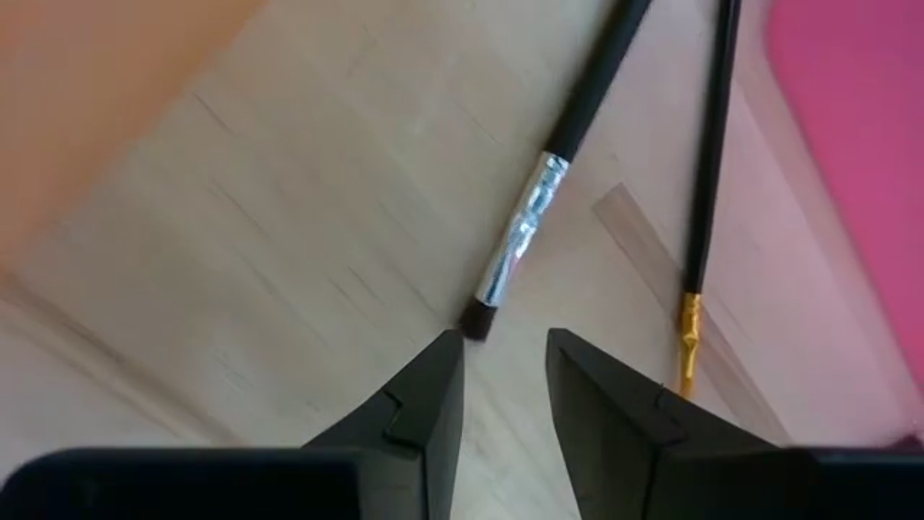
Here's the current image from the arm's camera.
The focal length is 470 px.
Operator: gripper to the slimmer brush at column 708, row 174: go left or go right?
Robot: Right
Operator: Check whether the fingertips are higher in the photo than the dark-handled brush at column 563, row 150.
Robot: No
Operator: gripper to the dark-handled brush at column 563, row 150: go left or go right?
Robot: Right
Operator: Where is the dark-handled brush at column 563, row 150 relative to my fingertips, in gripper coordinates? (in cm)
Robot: Right by 1.4 cm, up by 4.2 cm and forward by 2.4 cm
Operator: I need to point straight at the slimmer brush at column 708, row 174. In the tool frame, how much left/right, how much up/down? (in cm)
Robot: Right by 5.9 cm and up by 3.4 cm
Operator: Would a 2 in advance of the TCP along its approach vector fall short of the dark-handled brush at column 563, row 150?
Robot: No
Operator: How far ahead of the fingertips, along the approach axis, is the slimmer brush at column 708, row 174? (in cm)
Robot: 3.7 cm
